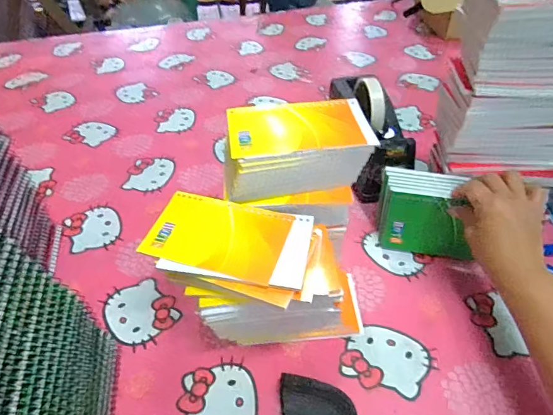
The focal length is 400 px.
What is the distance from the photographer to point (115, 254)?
518mm

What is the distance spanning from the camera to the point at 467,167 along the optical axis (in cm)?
48.9

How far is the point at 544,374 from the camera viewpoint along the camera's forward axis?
0.32 m

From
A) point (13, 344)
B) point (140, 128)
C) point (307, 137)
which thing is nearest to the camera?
point (13, 344)

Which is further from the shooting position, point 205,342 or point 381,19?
point 381,19

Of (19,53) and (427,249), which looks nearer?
(427,249)

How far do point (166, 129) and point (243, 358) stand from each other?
451 millimetres

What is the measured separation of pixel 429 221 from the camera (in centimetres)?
48.1

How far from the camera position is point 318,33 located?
40.53 inches

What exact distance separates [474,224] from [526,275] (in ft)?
0.22

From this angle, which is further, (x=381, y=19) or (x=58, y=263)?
(x=381, y=19)

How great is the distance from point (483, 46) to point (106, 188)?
525 mm

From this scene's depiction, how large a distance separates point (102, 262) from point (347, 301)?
307mm

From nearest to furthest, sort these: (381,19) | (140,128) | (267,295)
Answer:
(267,295) → (140,128) → (381,19)

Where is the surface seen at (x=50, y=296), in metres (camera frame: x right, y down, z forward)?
(-0.171, 0.067, 0.305)

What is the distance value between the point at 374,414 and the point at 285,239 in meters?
0.18

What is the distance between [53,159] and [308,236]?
0.49m

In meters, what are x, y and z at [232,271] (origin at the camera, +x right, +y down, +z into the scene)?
(-0.039, 0.057, 0.358)

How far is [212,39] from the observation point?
999 millimetres

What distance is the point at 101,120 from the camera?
74.7cm

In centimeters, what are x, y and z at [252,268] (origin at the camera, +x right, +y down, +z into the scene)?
(-2.1, 5.4, 35.7)

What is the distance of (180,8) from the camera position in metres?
2.32

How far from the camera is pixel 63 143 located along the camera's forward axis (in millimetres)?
688
